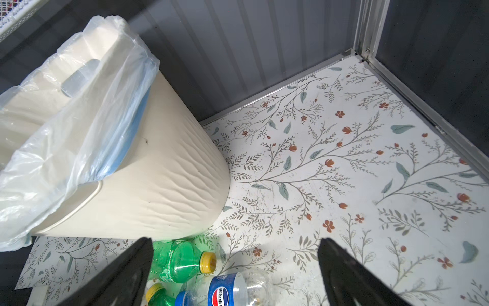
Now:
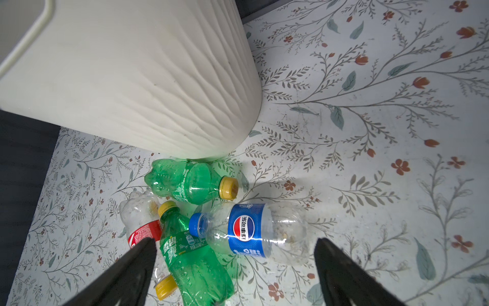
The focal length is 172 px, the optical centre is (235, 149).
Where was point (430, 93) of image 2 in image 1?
[335, 170]
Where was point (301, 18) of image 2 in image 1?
[251, 118]
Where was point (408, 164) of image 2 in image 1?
[333, 223]
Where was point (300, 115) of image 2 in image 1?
[259, 190]
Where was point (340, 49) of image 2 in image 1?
[279, 140]
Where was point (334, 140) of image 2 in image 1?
[283, 209]
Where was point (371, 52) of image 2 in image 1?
[298, 142]
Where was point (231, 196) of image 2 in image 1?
[210, 270]
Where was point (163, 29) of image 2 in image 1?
[155, 174]
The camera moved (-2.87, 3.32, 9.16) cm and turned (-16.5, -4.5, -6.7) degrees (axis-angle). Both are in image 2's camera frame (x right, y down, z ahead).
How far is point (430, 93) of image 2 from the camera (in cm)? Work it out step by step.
In image 1: (335, 170)
Lens distortion: small
With the camera's turn undone = (335, 170) rotated by (16.5, 4.5, 6.7) degrees = (353, 133)
Disparity in x = 353 - 430 = -77 px
Pixels from centre = 353 - 235 = 118 px
Depth = (focal length * move right - pixels from centre * move ahead) / disparity = (172 * (-2.87) - 118 * 9.16) / (-77) = (-493.64 - 1080.88) / (-77) = -1574.52 / (-77) = 20.4 cm
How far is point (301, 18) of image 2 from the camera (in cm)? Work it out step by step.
In image 1: (251, 118)
Lens distortion: small, but non-square pixels can throw off triangulation
Depth ≈ 31.5 cm
